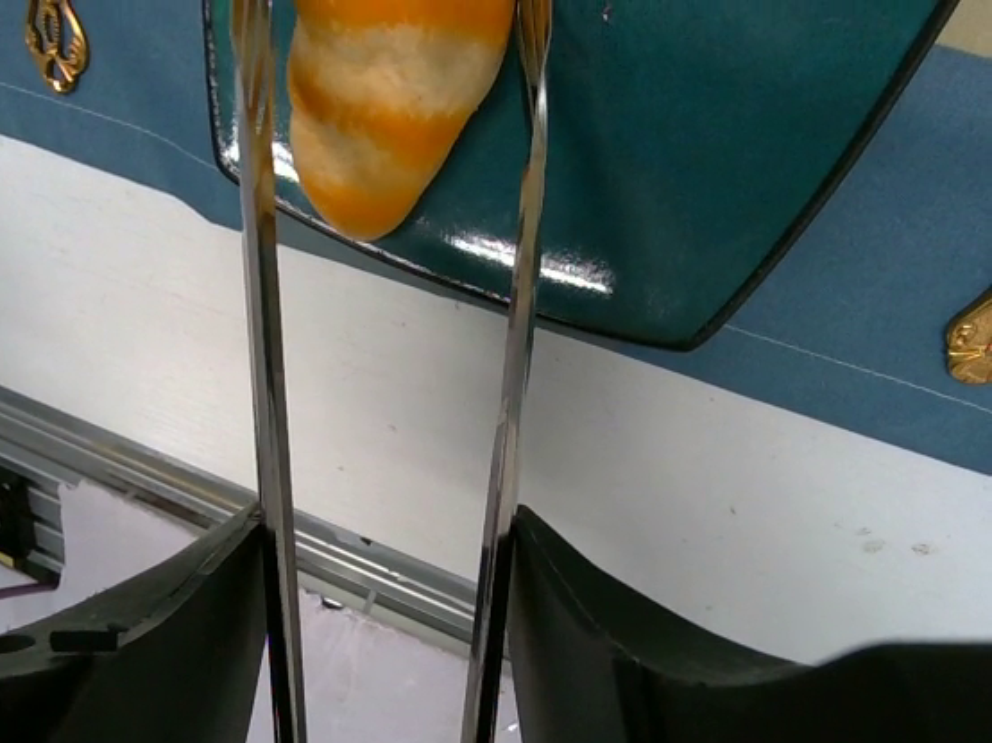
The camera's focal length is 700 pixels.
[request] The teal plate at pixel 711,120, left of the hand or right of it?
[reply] Right.
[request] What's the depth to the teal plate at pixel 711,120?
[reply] 7.3 in.
